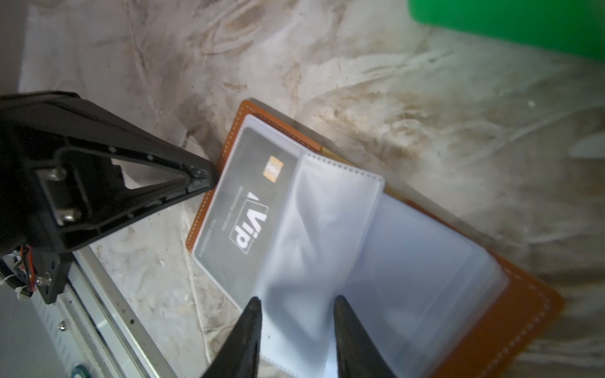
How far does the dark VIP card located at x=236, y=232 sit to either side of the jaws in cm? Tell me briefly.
Looks like 3.6 cm left.
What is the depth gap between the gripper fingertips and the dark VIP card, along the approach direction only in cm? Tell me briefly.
Roughly 3.6 cm ahead of the tips.
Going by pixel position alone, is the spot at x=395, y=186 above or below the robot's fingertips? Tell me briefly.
In the photo, the spot at x=395, y=186 is above the robot's fingertips.
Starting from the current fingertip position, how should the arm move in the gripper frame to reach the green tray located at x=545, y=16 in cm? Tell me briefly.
Should be 8.6 cm right, 10.5 cm up and 2.9 cm forward.
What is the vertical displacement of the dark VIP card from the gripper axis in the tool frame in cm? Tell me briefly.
Just 1.2 cm up.
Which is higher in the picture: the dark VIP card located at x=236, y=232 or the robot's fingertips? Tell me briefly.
The dark VIP card located at x=236, y=232 is higher in the picture.
